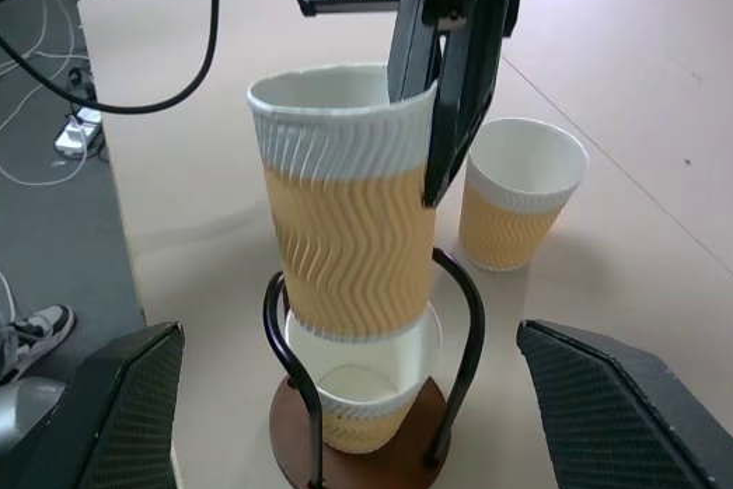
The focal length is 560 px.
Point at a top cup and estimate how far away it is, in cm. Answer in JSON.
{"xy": [345, 152], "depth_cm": 16.4}
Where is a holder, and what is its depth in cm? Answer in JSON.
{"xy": [376, 484], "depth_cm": 30.0}
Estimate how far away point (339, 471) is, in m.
0.305
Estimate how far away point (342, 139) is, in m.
0.161
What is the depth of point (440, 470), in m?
0.310
